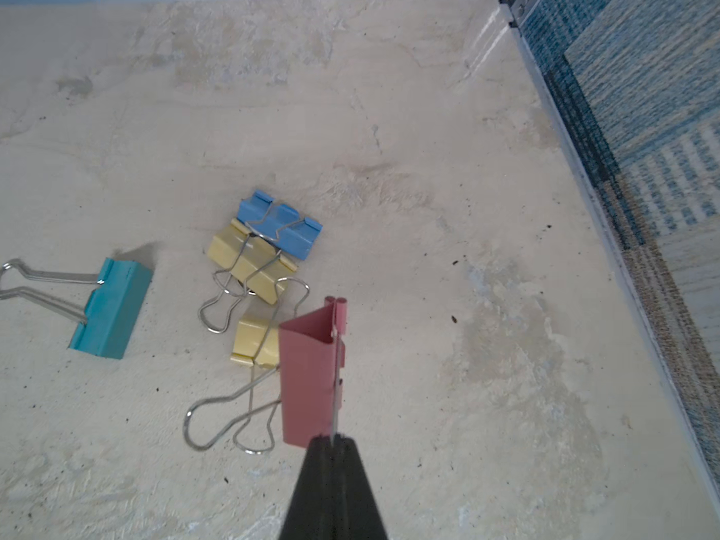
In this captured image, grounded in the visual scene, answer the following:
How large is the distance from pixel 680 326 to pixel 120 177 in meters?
0.46

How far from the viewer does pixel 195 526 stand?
180 millimetres

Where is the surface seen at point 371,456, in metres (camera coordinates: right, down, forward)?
(0.006, 0.106, 0.213)

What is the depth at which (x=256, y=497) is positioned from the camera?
0.625 ft

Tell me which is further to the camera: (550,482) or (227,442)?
(550,482)

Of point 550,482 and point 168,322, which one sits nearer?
point 168,322

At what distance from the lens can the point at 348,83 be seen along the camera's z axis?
0.28m

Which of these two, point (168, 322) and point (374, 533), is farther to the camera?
point (168, 322)

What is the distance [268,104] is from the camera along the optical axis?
0.26 metres

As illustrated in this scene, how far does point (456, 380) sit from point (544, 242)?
131mm

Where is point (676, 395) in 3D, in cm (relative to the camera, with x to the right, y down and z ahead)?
(27.0, 10.1, 32.2)

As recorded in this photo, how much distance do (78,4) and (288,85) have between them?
167 millimetres

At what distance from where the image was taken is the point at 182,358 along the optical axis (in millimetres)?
198

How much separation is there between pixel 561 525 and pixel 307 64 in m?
0.35

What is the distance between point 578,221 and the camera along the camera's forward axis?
0.30m

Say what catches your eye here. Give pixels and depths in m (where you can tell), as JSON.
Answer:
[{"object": "pink binder clip", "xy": [308, 380]}, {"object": "blue clip", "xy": [279, 229], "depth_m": 0.217}, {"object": "teal clip", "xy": [112, 314], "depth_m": 0.182}]

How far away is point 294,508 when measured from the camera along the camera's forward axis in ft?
0.23

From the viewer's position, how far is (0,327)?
0.18m
